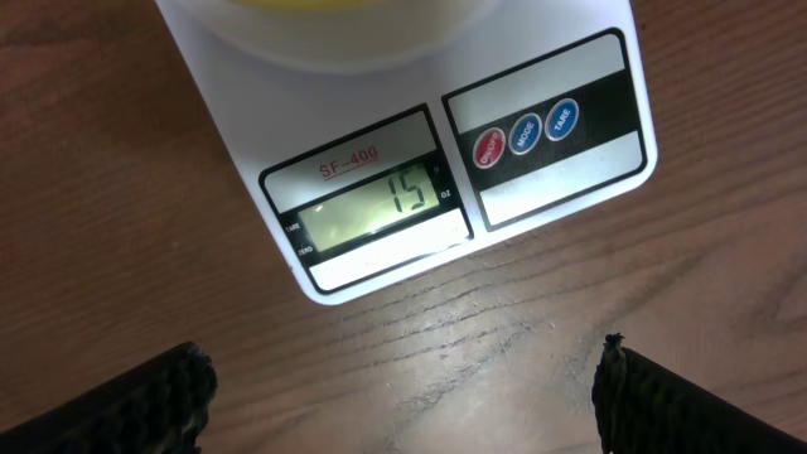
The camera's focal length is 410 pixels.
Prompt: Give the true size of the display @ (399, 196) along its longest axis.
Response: around 2 inches

